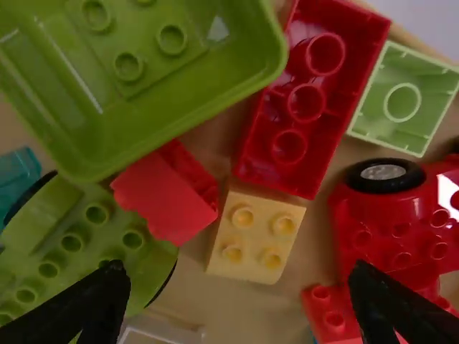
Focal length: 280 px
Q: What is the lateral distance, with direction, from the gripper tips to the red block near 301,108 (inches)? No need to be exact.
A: right by 1in
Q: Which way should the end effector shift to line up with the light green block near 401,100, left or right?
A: right
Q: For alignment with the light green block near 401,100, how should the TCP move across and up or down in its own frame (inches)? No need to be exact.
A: right by 2in, up by 2in
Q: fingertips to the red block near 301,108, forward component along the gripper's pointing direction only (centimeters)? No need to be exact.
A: approximately 3cm
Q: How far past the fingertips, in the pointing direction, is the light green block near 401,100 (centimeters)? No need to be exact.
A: approximately 3cm
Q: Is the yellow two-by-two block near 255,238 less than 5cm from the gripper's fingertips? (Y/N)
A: Y
